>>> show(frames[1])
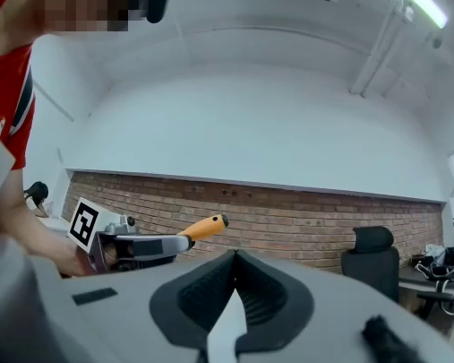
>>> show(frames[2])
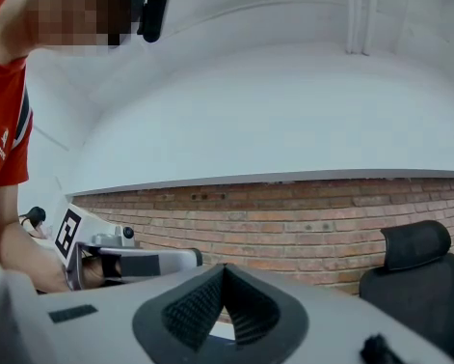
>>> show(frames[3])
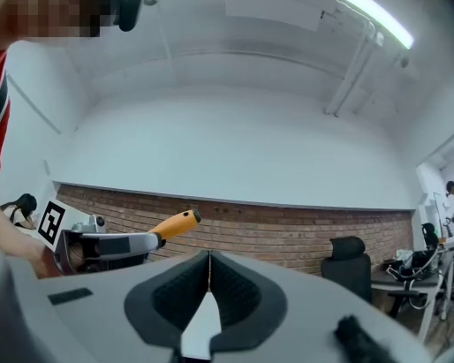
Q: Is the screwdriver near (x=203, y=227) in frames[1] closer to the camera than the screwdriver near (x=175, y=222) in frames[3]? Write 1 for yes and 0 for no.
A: 0
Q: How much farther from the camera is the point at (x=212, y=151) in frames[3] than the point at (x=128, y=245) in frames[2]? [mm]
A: 1024 millimetres
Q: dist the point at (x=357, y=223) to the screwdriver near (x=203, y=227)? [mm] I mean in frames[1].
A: approximately 1284 millimetres
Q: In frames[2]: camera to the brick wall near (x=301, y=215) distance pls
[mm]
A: approximately 662 millimetres
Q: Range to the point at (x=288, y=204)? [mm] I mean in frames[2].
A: approximately 703 millimetres
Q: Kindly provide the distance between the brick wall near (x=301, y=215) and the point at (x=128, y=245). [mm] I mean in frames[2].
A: approximately 710 millimetres
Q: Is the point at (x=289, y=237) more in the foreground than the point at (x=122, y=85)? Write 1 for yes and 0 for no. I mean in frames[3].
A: 1
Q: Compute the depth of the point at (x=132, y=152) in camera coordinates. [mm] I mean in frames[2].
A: approximately 1126 millimetres
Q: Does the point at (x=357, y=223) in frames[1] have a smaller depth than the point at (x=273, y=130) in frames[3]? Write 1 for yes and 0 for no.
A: 1
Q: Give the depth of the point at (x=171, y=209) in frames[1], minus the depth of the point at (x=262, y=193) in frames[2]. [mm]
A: 262 millimetres
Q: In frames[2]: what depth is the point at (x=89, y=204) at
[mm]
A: approximately 1323 millimetres
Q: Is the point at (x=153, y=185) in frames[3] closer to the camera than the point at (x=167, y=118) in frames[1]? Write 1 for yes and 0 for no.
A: 1
